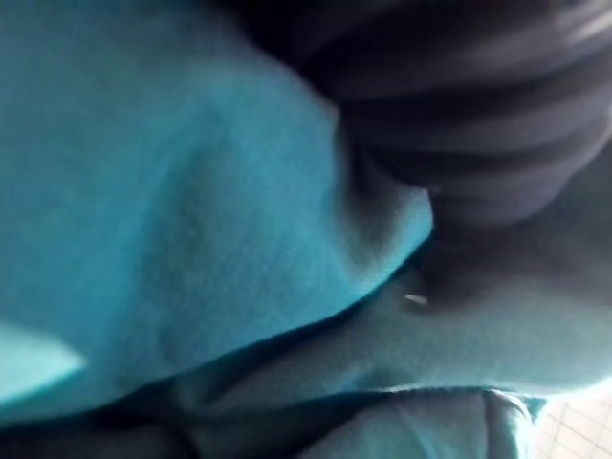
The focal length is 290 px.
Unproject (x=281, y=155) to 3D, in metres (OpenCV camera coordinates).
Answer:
(-0.007, -0.018, 0.061)

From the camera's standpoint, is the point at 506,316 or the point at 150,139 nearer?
the point at 150,139

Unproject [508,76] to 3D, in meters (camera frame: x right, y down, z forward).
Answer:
(0.031, -0.026, 0.046)

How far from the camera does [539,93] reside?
0.047 metres

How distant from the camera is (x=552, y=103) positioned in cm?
4.9

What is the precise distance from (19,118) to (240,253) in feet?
0.130

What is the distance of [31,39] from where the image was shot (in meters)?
0.041

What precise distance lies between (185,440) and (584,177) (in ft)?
0.375

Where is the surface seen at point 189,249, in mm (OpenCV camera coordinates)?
(-25, 2, 58)

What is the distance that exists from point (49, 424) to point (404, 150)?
0.301 ft

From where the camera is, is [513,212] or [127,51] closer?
[127,51]

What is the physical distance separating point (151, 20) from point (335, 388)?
0.081m

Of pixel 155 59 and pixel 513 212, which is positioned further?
pixel 513 212

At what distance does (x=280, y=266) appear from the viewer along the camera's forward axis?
0.203ft

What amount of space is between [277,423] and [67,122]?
73mm

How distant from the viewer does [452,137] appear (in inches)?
2.20

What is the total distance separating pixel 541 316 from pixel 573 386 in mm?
25

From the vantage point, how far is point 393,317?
2.74 inches

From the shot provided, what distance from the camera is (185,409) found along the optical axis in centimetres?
6.5

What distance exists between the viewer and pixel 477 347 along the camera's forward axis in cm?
7.2

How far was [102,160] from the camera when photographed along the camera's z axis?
4.9 centimetres
